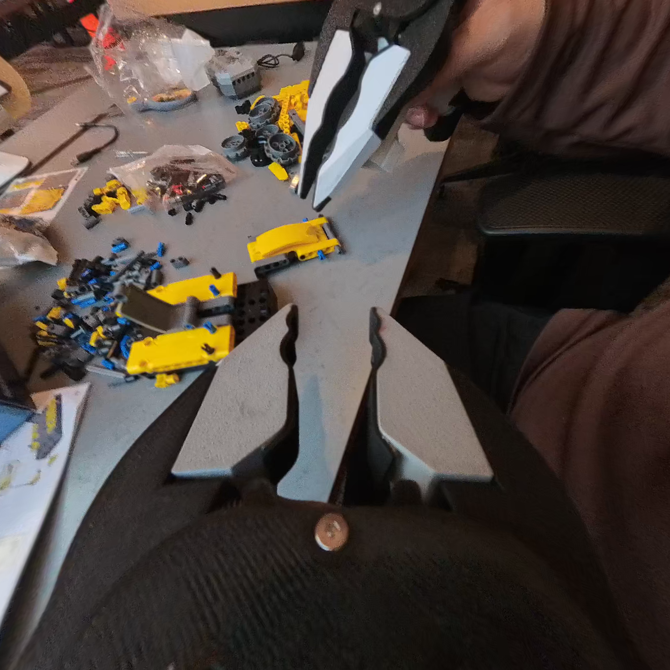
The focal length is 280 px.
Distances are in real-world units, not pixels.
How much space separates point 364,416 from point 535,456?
0.14m

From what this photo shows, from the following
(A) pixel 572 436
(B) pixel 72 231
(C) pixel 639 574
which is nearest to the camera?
(C) pixel 639 574

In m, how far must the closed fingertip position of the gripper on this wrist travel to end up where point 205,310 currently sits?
0.11

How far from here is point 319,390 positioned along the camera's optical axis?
196 mm

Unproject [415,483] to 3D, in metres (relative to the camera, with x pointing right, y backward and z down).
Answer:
(0.018, -0.062, 0.032)

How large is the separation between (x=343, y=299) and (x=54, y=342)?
25.7 centimetres

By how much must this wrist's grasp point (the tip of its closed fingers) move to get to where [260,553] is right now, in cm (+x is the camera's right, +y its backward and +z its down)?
(-1.2, 10.5, 5.2)

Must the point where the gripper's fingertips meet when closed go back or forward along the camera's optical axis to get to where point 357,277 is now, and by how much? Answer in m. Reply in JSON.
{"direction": "forward", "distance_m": 0.086}

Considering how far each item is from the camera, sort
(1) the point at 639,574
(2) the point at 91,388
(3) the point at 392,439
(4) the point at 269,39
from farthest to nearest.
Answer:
(4) the point at 269,39 > (2) the point at 91,388 > (1) the point at 639,574 > (3) the point at 392,439

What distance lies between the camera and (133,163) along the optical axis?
1.133ft

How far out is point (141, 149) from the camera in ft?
1.34

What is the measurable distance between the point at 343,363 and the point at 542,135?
9.67 inches

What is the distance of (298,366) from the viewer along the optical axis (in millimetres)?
207

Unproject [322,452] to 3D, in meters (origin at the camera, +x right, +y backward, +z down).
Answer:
(-0.008, -0.177, 0.074)

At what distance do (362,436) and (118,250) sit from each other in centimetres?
31.8

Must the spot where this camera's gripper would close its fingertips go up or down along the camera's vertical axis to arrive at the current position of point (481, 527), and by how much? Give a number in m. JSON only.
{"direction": "down", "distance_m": 0.051}

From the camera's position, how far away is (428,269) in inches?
41.94

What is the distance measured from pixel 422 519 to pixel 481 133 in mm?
1838

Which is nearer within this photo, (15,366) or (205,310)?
(205,310)

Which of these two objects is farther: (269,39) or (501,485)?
(269,39)

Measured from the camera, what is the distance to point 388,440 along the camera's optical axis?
0.07m

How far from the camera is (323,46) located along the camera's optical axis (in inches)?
7.61

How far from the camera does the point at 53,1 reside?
4.186 feet

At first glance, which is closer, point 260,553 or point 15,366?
point 260,553

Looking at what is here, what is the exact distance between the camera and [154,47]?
38.7 cm

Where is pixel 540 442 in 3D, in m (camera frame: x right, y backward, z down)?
(0.139, -0.190, 0.072)

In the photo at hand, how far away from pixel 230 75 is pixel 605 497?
605mm
